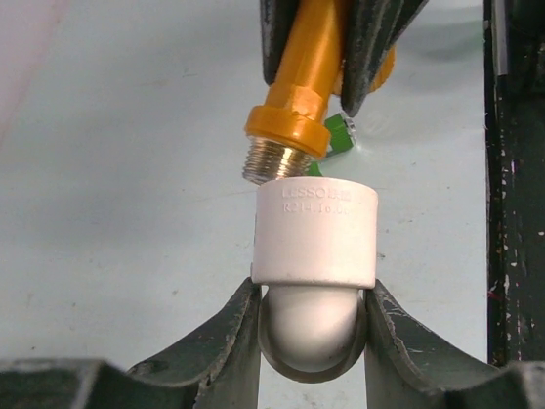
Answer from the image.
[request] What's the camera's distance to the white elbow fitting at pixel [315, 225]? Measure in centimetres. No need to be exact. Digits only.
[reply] 11
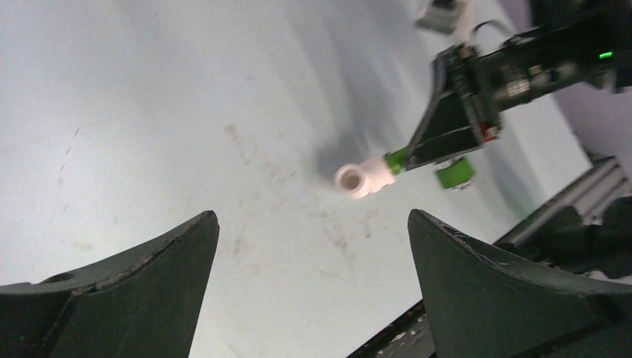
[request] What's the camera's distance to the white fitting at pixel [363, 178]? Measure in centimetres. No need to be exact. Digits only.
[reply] 34
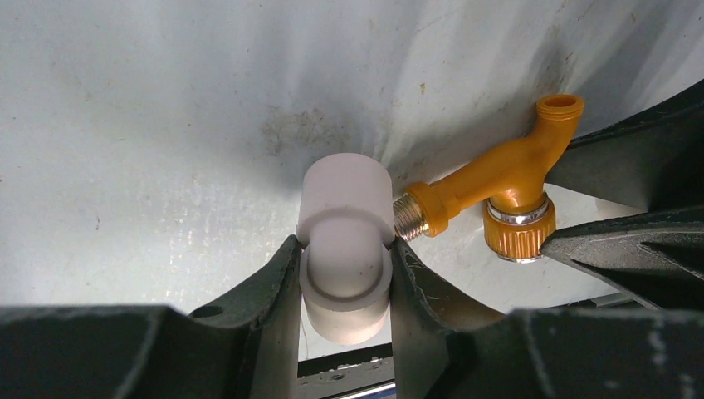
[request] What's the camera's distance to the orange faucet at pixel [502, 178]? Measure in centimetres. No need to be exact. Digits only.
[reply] 17
